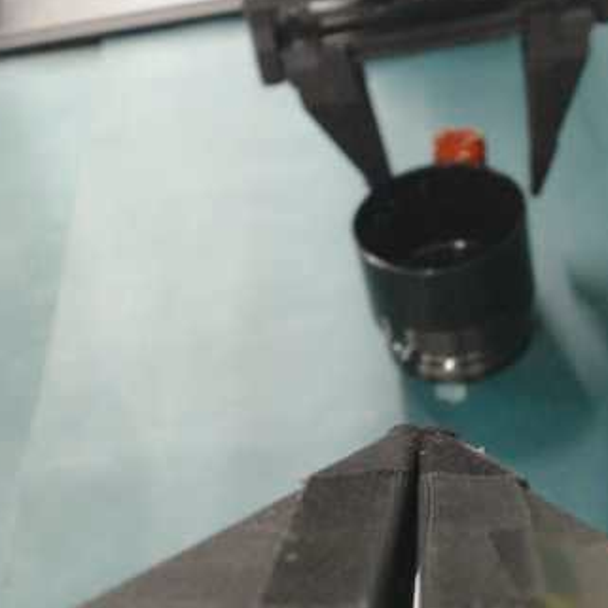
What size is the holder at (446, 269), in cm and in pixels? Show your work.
Actual size ≈ 9.3 cm
Edge pixels: (433, 165), (457, 382)
Size in pixels = √((457 − 433)² + (382 − 165)²) = 218 px
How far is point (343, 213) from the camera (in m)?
0.61
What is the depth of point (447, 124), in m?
0.66
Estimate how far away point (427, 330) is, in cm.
49.0
